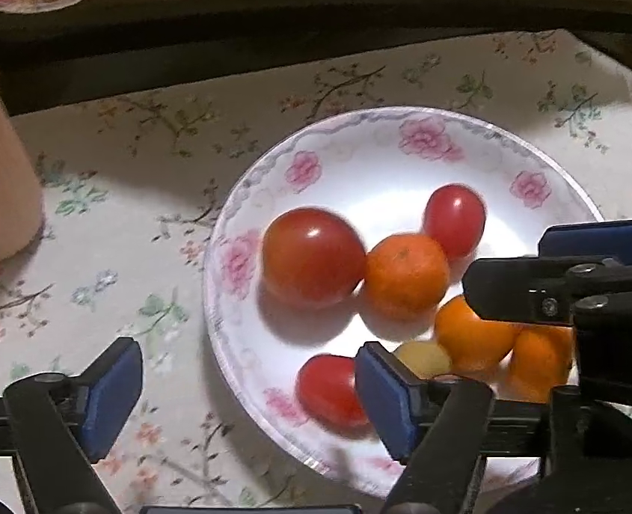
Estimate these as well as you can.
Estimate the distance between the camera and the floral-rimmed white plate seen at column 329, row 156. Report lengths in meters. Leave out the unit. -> 0.263
